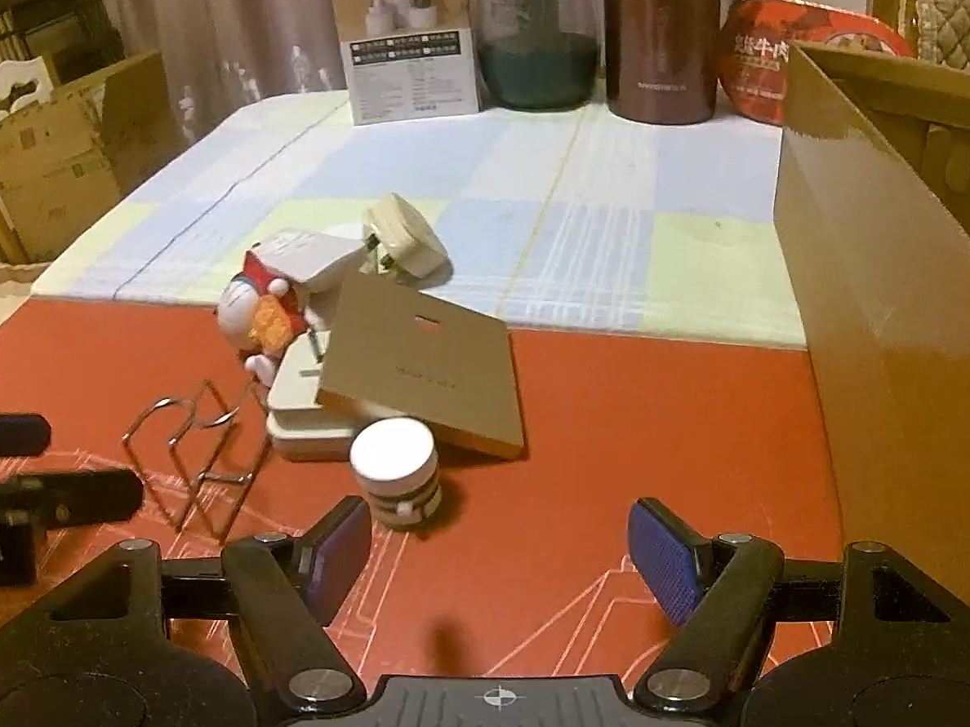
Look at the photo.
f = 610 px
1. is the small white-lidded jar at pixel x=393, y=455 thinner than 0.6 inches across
no
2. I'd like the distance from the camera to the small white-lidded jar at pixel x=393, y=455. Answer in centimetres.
Estimated at 21.7 centimetres.
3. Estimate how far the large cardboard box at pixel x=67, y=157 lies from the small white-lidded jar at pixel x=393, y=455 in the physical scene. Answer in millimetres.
Close to 1192 millimetres.
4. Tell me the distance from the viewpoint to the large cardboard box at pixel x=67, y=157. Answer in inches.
Looks like 37.5 inches.
